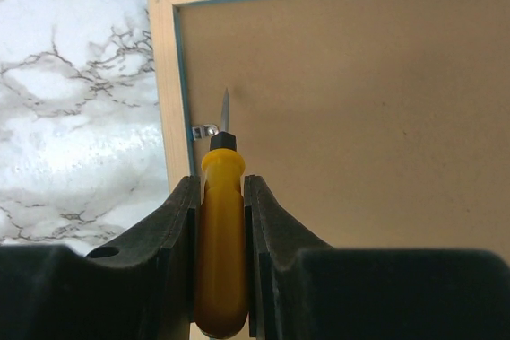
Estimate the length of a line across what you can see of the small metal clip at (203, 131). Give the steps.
True size: about 1.7 cm
Endpoints: (192, 134), (218, 128)
Size in the image = sqrt((218 - 192)^2 + (134 - 128)^2) = 27 px
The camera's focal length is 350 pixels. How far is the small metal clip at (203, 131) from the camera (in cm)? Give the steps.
Depth = focal length * true size / size in the image = 350 * 1.7 / 27 = 22.0 cm
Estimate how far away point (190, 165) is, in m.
0.218
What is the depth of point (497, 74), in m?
0.205
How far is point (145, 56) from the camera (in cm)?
22.5
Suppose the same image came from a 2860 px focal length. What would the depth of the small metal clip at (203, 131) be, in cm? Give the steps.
Depth = focal length * true size / size in the image = 2860 * 1.7 / 27 = 180.1 cm
